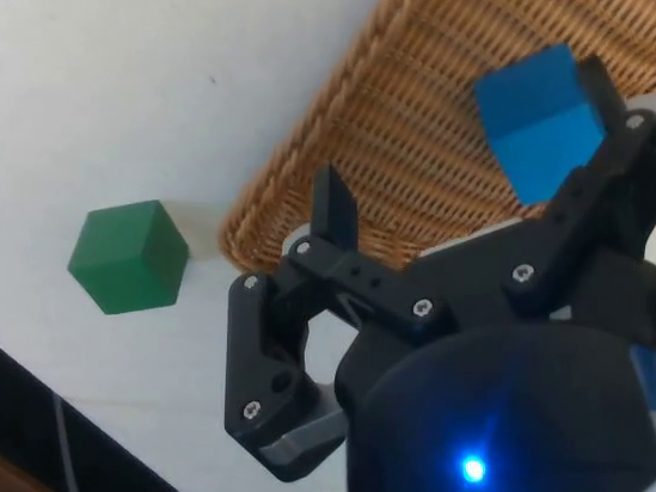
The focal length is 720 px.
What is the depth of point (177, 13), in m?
0.37
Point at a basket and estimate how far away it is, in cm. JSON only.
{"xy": [650, 2], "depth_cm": 35.6}
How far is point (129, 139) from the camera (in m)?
0.43
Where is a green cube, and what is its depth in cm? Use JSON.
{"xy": [130, 253], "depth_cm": 44.1}
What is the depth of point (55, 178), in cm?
46.0
